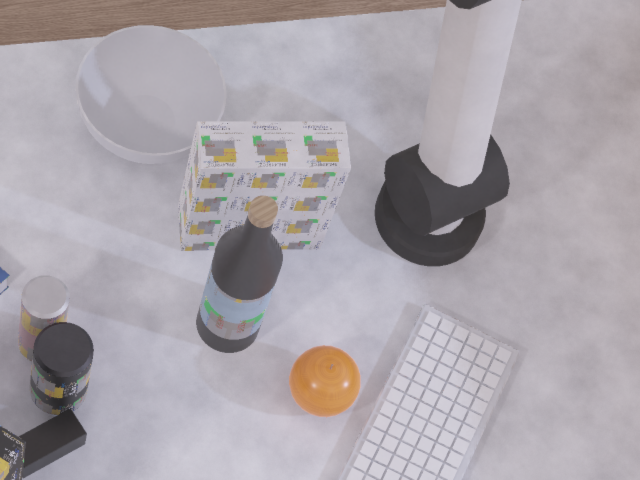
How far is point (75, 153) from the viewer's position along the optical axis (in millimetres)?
2400

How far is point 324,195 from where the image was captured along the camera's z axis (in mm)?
2269

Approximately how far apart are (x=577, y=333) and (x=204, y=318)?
0.47 m

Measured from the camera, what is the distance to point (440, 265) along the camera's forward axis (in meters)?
2.41

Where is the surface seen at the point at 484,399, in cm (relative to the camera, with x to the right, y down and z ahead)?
(19.6, 19.0, 232.7)

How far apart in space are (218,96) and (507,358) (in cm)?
47.7

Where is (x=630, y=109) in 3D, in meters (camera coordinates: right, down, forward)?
(0.408, -0.171, 2.569)

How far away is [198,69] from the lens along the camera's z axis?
7.973 feet

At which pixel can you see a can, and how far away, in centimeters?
[41,309], 215.4 centimeters

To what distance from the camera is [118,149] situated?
91.71 inches

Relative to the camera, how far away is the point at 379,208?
94.57 inches

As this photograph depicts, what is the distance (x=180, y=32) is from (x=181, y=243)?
0.27 m

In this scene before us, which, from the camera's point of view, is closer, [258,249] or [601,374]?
[258,249]

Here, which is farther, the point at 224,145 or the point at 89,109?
the point at 89,109

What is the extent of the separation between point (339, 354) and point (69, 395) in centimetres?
31.4

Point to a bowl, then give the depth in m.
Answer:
(148, 92), 2.450 m

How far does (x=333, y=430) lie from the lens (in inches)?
90.32

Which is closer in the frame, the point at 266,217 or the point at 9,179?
the point at 266,217

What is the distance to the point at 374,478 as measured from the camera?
7.417 ft
